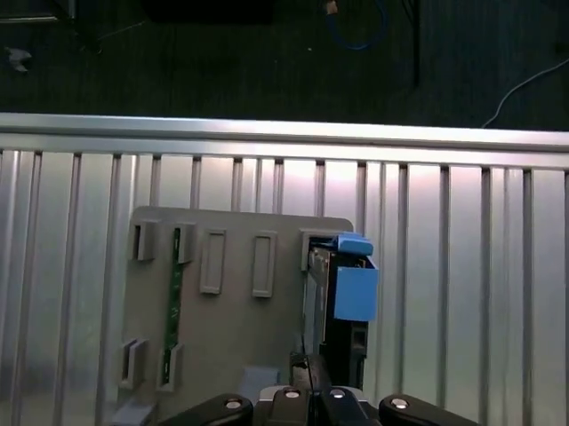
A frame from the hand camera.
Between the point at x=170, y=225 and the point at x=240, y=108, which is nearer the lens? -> point at x=170, y=225
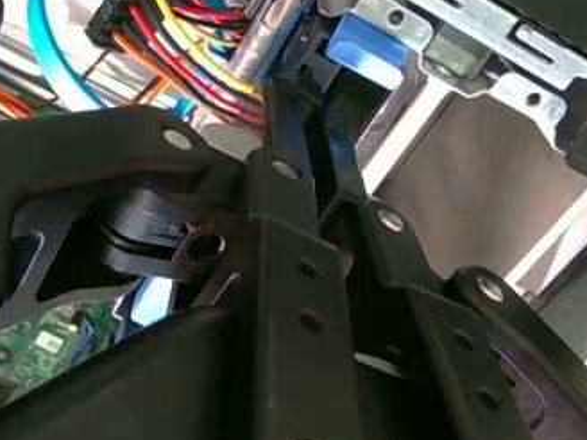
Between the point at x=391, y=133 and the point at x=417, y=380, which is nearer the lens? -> point at x=417, y=380
